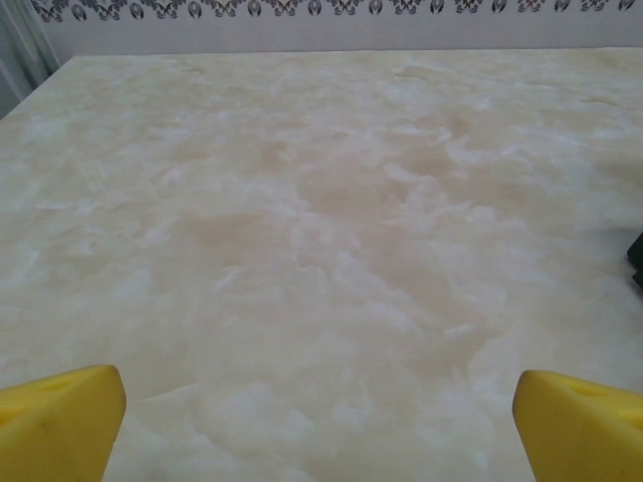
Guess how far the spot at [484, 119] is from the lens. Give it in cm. 31.2 centimeters
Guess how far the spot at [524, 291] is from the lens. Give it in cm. 19.8 centimeters
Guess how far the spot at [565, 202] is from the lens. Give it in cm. 24.3 centimeters
